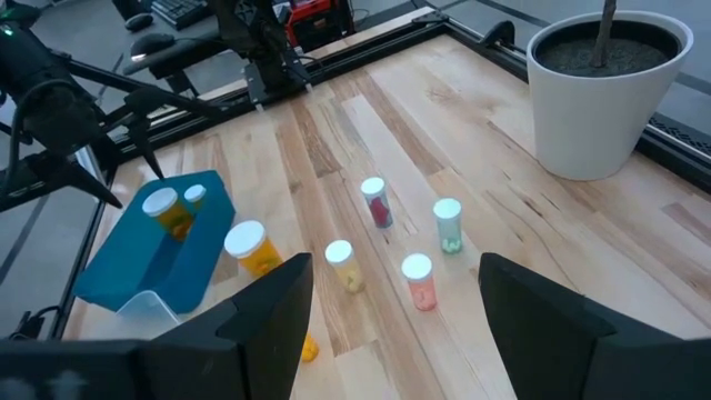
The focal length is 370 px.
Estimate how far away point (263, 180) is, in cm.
56.6
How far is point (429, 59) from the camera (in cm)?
71.1
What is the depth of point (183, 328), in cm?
6.5
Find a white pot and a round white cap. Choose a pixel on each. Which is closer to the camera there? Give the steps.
White pot: pixel (593, 111), depth ≈ 33.4 cm
Round white cap: pixel (159, 201), depth ≈ 47.1 cm
Comparison: 33.4 < 47.1
Closer to the camera: white pot
